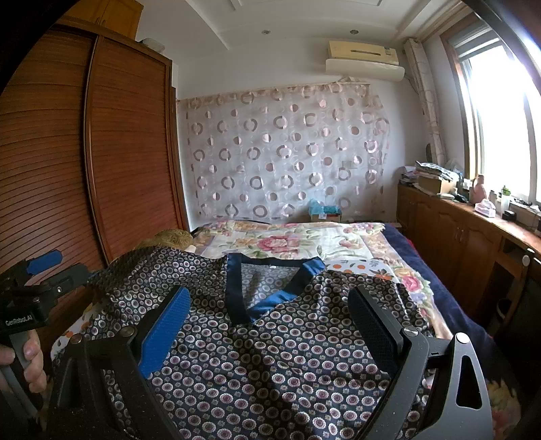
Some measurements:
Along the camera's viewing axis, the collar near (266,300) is 37.1 centimetres out.
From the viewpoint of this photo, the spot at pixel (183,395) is 18.6 centimetres away.
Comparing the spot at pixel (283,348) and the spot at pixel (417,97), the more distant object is the spot at pixel (417,97).
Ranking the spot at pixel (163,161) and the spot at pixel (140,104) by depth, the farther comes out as the spot at pixel (163,161).
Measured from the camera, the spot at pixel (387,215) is 201.0 centimetres away.
